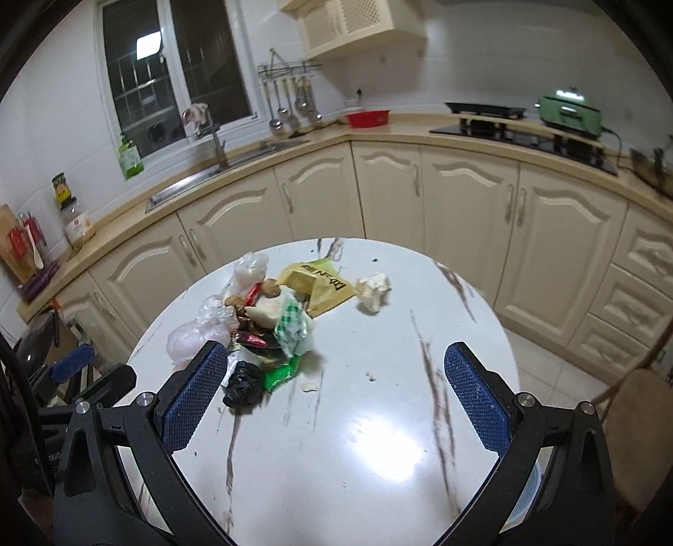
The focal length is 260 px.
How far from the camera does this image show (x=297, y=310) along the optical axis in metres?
0.269

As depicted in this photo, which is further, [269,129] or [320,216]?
[269,129]

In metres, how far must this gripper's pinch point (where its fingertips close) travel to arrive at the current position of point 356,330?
0.184

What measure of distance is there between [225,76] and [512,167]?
1549mm

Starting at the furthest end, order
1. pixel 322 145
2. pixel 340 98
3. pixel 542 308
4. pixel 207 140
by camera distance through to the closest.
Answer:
pixel 340 98
pixel 207 140
pixel 322 145
pixel 542 308

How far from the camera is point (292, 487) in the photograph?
0.169 metres

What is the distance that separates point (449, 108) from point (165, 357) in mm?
1126

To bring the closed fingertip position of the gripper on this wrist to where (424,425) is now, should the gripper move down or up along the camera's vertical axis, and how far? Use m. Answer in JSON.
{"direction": "down", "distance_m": 0.104}

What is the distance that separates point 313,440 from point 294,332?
0.114m

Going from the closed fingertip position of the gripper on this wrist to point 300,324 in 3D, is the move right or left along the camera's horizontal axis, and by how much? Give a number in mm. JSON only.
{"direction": "left", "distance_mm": 35}

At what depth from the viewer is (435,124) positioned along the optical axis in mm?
1041

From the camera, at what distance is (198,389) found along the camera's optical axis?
81 millimetres

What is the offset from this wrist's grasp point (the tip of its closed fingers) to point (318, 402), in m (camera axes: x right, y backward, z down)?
(-0.017, -0.111, 0.096)

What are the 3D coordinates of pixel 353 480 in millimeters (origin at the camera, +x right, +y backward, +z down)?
(16, -169, 178)

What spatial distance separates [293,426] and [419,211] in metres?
1.034

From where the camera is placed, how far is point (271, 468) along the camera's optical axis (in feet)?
0.611

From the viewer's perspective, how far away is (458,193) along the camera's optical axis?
0.867 meters

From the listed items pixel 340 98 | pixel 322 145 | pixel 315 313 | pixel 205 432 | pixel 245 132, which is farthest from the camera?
pixel 340 98

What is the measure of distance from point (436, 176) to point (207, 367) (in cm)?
101.4

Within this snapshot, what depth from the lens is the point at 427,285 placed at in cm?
34.6

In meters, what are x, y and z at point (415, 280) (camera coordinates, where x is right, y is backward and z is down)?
(0.115, -0.357, 0.012)

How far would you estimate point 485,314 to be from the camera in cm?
28.0

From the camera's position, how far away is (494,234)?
0.827 meters

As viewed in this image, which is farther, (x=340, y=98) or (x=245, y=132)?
(x=340, y=98)

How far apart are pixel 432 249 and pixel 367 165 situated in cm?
49.7

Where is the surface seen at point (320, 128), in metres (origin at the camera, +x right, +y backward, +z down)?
(-0.089, -1.533, -0.946)

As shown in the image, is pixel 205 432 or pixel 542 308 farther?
pixel 542 308
